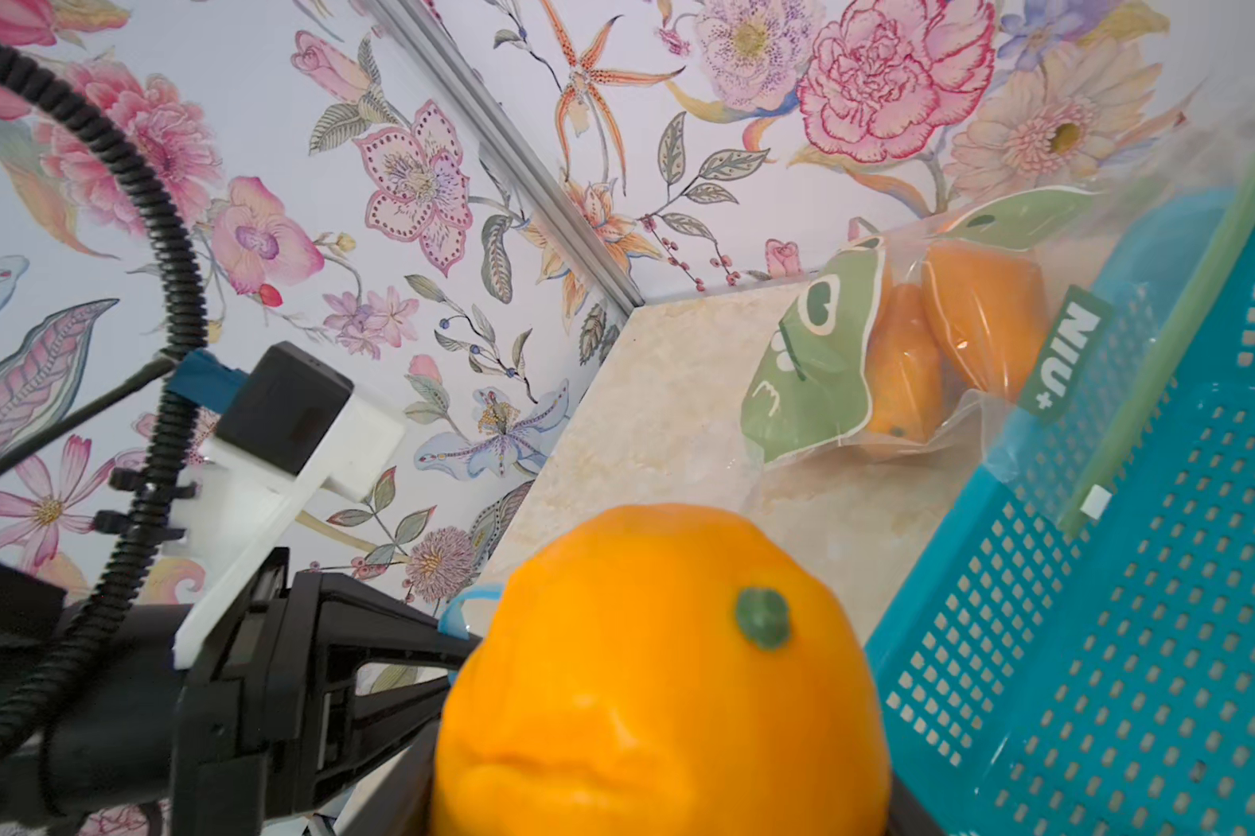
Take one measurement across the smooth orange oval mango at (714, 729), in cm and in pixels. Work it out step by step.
Real span ≈ 6.1 cm
Edges: (441, 729), (882, 729)
Span in the image = 882 - 441 = 441 px
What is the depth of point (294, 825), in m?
0.48
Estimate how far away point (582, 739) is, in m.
0.06
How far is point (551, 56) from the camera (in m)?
0.56
